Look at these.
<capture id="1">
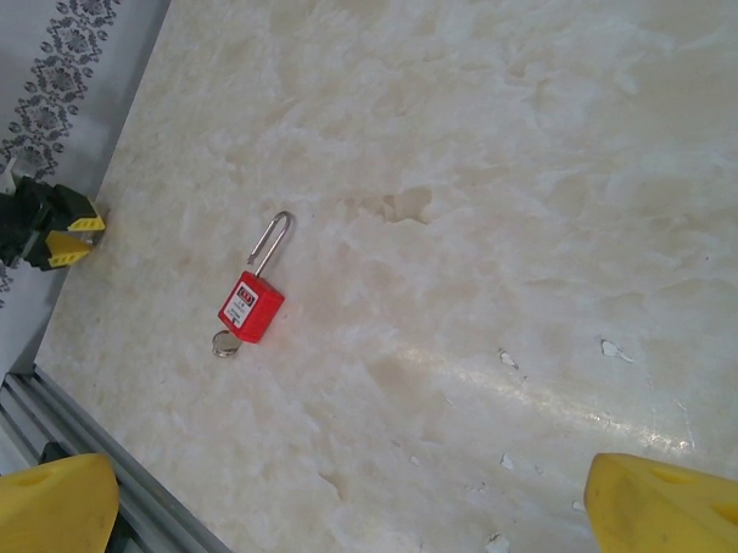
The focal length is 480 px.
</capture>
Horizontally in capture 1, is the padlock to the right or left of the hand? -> Left.
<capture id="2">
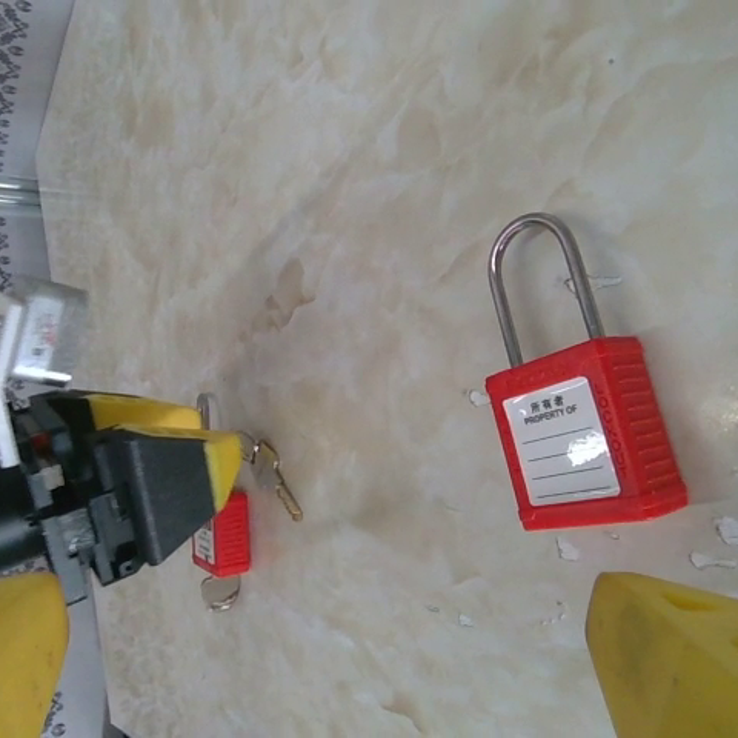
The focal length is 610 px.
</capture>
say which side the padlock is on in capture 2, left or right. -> Right.
